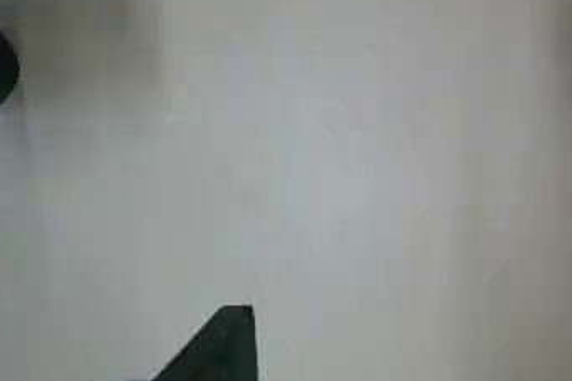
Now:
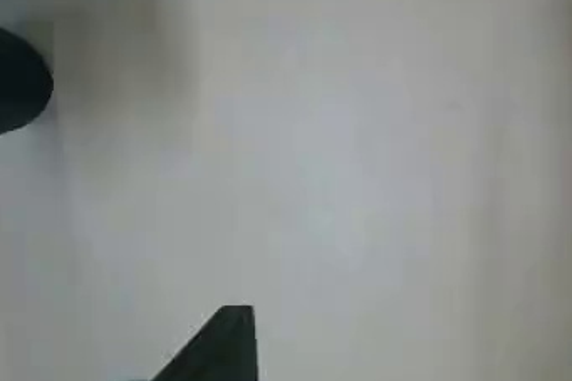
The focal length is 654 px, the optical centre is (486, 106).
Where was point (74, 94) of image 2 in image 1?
[41, 82]
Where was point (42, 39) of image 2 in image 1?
[8, 24]
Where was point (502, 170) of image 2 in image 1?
[471, 166]
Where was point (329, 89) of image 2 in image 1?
[299, 82]
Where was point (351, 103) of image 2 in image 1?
[321, 96]
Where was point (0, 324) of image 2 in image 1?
out of view
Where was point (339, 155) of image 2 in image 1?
[308, 148]
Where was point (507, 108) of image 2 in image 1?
[477, 103]
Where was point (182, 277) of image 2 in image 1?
[148, 268]
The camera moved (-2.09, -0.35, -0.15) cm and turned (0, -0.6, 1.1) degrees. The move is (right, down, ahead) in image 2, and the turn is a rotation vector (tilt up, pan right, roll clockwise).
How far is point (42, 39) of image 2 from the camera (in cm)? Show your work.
In image 1: (8, 24)
Lens distortion: too large to triangulate
Depth ≈ 58.1 cm
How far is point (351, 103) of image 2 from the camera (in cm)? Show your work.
In image 1: (321, 96)
Lens distortion: small
Corrected for the turn = (321, 96) rotated by (0, 0.6, -1.1) degrees = (328, 99)
Disparity in x = 328 - 351 = -23 px
Pixels from centre = 328 - 486 = -158 px
Depth = (focal length · move right - pixels from centre · move ahead) / disparity = (654 · (-2.09) - (-158) · (-0.15)) / (-23) = (-1366.86 - 23.7) / (-23) = -1390.56 / (-23) = 60.5 cm
